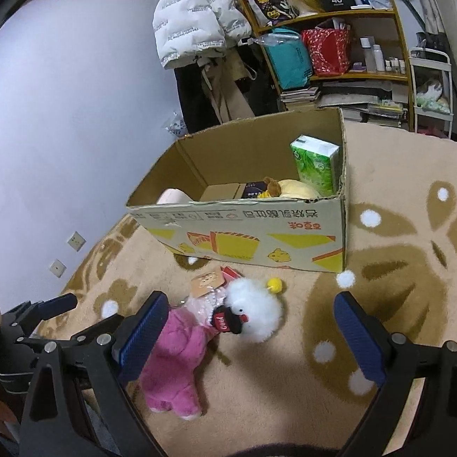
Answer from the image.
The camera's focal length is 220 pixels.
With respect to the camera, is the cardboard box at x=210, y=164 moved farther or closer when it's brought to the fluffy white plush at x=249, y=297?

closer

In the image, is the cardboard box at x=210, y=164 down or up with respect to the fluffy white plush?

up

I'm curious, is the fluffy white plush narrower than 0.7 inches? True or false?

false

